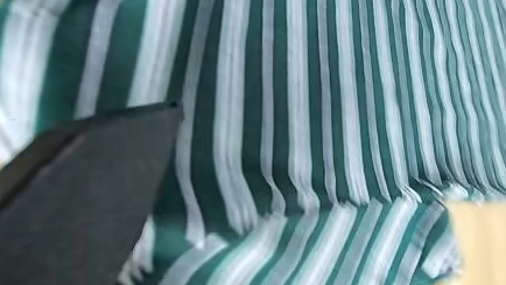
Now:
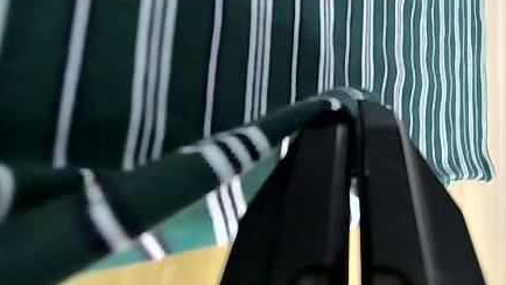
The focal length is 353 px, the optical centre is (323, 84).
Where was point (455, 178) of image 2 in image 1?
out of view
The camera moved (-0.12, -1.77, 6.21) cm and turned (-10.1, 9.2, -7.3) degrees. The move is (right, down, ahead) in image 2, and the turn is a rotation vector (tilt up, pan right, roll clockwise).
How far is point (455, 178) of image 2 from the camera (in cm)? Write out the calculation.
Same point in image 1: out of view, so can't triangulate
Depth by eye ≈ 28.4 cm
